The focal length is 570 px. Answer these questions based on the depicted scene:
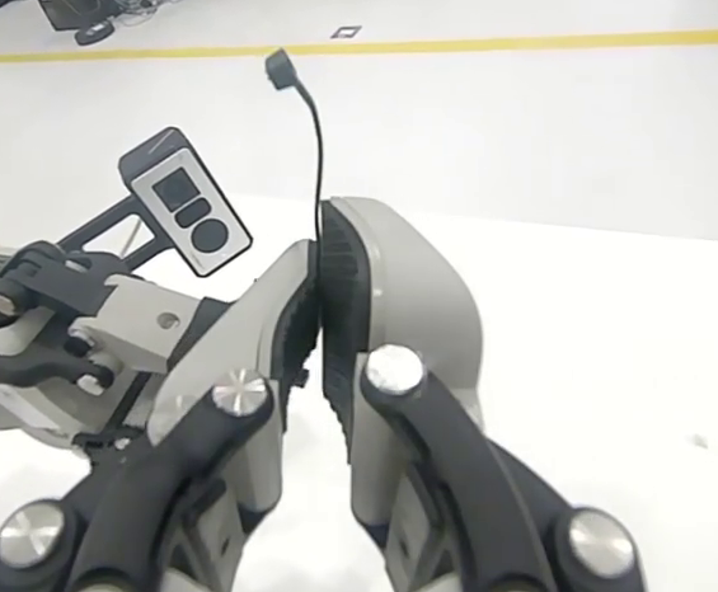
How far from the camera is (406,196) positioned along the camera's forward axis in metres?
1.696

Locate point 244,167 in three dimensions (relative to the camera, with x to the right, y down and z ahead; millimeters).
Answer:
(-417, -472, 1969)

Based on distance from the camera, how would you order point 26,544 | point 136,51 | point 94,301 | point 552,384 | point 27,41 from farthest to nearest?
point 27,41 → point 136,51 → point 552,384 → point 94,301 → point 26,544

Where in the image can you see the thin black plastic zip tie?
[317,167]

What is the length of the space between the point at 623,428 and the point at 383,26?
98.62 inches

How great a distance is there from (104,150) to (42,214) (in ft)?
1.356

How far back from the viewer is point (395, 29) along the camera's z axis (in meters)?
2.461

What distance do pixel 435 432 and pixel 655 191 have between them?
1.648 metres

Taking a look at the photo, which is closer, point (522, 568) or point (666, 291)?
point (522, 568)

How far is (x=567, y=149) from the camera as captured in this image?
169.3 centimetres

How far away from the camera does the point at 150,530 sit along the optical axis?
0.070 meters

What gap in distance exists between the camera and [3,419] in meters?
0.200

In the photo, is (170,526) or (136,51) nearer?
(170,526)

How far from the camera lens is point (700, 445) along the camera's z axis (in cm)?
37.5

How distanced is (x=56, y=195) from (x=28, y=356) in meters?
2.264

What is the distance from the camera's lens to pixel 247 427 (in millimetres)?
83

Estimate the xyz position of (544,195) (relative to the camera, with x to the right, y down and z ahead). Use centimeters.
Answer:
(50.4, -29.0, 158.2)

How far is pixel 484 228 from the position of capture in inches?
21.31
